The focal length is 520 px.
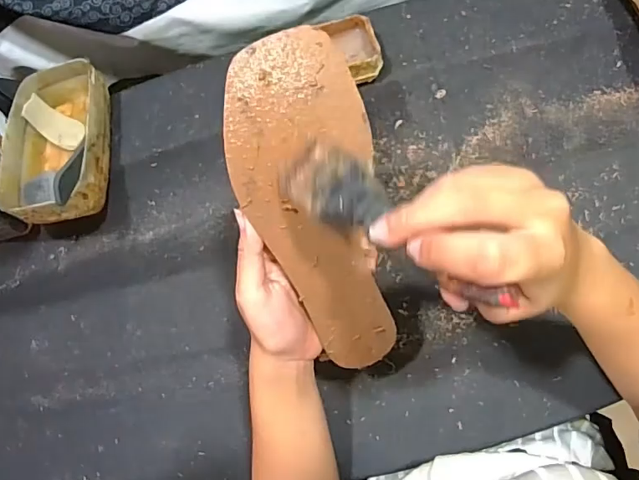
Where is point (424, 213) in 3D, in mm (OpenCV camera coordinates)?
(43, -10, 207)

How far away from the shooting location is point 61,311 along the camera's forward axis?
1.706 feet

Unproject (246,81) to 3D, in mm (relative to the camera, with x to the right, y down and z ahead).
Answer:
(-43, -91, 288)

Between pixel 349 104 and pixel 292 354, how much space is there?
0.547 ft

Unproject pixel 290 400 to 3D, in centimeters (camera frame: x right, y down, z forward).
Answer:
(-2.1, 11.4, 35.4)

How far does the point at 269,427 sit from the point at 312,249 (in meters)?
0.141

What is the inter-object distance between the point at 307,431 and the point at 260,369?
2.54 inches

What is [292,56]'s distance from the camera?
0.289 m

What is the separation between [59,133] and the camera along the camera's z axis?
557 mm

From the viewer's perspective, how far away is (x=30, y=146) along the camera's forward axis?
0.553 m

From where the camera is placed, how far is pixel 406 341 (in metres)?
0.451

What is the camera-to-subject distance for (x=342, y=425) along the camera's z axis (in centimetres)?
43.6

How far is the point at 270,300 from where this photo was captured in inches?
12.57

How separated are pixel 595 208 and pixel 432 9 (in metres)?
0.281

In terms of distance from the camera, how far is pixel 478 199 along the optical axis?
0.201 m

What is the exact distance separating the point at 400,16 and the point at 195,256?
343 mm

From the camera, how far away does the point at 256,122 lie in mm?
293

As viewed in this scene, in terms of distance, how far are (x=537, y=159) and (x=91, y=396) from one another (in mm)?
519
